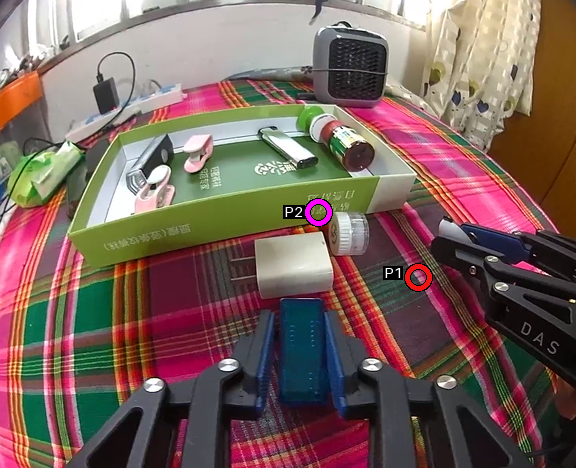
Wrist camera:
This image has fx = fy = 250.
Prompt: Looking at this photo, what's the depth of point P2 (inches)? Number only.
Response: 6.2

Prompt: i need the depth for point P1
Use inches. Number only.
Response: 5.6

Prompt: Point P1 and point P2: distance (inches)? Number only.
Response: 3.1

